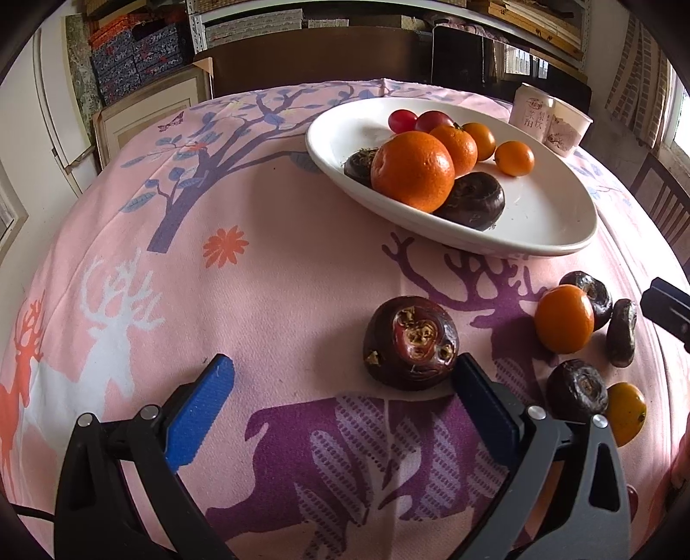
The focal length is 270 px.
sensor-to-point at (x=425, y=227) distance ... 11.9 cm.
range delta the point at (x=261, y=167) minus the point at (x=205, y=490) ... 13.2 cm.
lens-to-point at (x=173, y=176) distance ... 21.7 cm.
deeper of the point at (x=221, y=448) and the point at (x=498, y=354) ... The point at (x=498, y=354).
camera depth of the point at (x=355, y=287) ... 13.7 cm.
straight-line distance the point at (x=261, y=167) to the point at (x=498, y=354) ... 22.3 cm.
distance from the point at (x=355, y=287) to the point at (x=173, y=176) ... 22.8 cm.
